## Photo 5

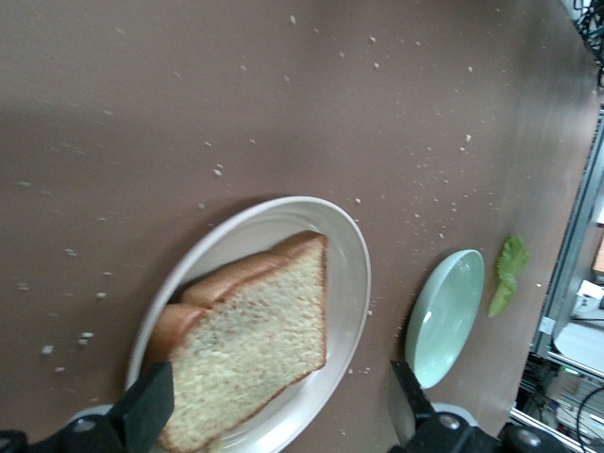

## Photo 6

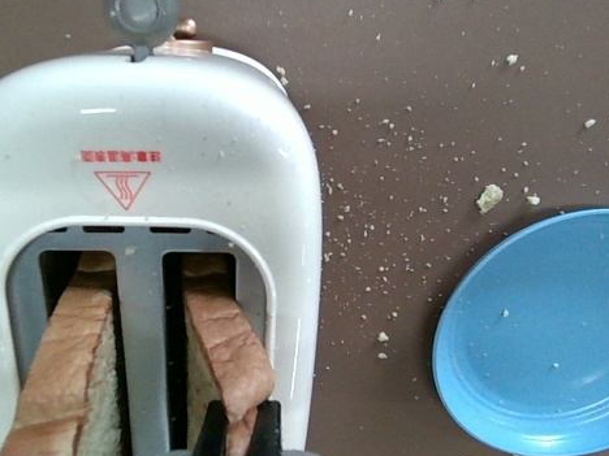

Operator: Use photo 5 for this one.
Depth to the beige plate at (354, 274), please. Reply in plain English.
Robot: Depth: 309 millimeters.
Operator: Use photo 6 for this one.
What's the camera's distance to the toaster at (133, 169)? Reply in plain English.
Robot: That's 160 millimeters.
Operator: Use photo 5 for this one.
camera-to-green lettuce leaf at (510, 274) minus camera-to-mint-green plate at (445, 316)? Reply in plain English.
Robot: Something like 191 millimeters.
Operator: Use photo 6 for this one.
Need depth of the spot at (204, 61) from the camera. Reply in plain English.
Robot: It's 171 millimeters away.
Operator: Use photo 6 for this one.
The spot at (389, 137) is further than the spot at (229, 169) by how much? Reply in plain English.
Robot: Something like 163 millimeters.
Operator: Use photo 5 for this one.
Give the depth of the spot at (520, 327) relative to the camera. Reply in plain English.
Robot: The camera is 1055 millimeters from the spot at (520, 327).
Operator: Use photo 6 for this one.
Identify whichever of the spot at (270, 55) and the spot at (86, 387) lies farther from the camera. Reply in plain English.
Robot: The spot at (270, 55), it's more distant.
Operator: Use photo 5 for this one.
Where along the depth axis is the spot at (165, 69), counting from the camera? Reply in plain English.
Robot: It's roughly 174 millimeters from the lens.
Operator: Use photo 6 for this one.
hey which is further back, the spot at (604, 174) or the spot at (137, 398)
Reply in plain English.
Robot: Probably the spot at (604, 174).
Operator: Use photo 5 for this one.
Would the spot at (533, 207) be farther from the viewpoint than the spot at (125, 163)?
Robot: Yep
